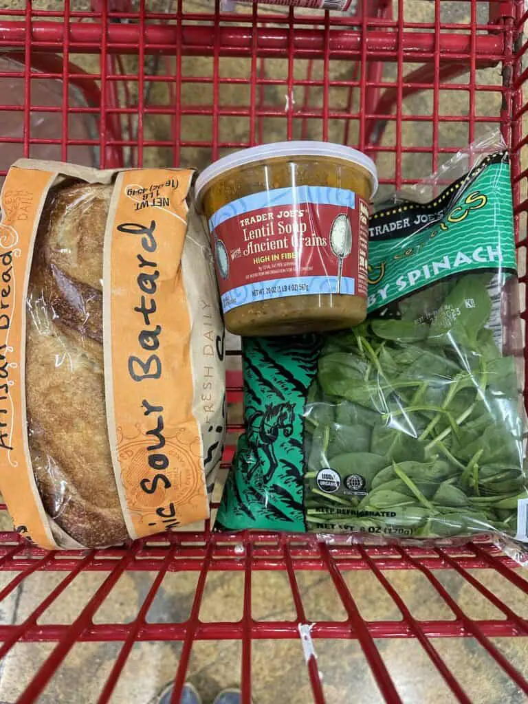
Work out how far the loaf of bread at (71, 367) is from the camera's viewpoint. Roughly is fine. Somewhere near 55 cm.
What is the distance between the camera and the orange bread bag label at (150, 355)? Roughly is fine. That's 54 cm.
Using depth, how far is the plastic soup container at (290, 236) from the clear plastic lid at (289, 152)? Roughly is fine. Close to 5 cm.
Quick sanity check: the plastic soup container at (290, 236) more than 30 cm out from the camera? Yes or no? Yes.
